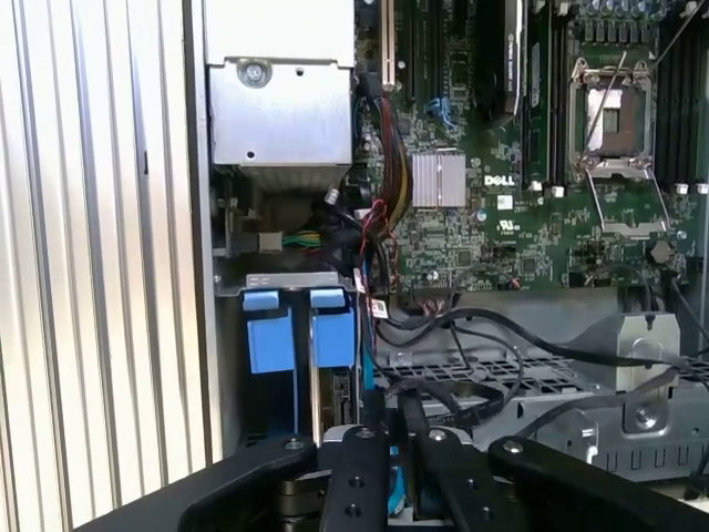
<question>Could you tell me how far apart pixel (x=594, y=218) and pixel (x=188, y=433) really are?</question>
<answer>Approximately 38.9 cm</answer>
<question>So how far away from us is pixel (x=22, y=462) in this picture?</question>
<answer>Approximately 34.2 cm</answer>
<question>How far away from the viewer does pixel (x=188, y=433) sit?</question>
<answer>Approximately 36.2 cm</answer>
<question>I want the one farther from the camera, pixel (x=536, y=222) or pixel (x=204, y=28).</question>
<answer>Pixel (x=536, y=222)</answer>
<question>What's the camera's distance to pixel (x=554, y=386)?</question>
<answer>Approximately 31.3 cm</answer>
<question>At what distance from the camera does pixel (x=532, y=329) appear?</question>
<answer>Approximately 38.9 cm</answer>
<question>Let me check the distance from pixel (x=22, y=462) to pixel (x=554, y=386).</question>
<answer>Approximately 41.2 cm</answer>
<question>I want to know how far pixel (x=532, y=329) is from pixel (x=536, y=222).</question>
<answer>Approximately 9.6 cm</answer>
